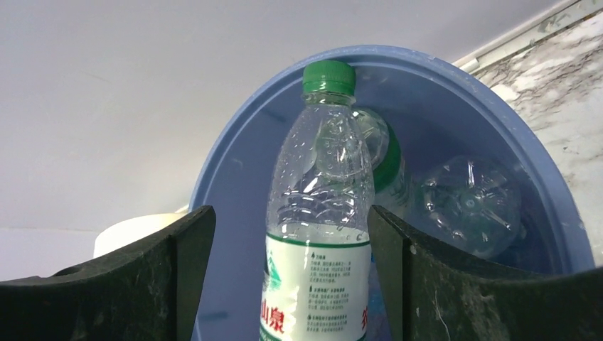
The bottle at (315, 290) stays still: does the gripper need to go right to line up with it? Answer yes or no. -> yes
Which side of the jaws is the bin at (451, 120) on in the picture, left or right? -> right
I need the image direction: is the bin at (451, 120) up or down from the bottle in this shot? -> up
